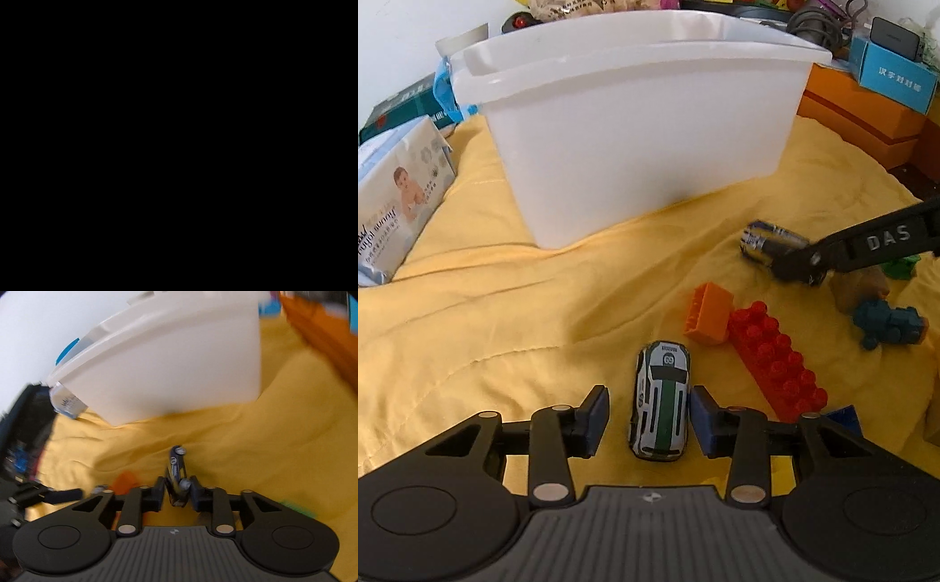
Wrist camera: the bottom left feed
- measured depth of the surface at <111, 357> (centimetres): 15.1
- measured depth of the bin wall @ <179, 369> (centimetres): 16.9
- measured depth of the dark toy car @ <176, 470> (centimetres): 14.3
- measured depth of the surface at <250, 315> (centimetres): 10.3
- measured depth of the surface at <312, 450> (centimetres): 13.1
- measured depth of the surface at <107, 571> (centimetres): 3.3
